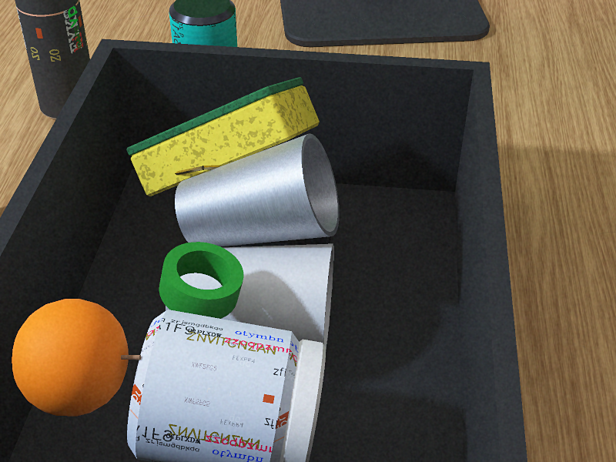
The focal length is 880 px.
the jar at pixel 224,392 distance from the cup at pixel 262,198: 14 centimetres
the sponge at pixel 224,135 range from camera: 58 centimetres
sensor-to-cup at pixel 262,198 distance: 54 centimetres
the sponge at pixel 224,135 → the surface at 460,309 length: 20 centimetres
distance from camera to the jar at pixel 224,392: 44 centimetres
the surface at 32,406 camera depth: 56 centimetres
